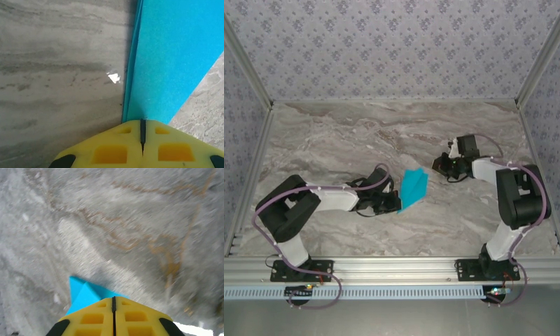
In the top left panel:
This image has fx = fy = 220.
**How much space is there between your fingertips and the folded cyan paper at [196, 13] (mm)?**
59 mm

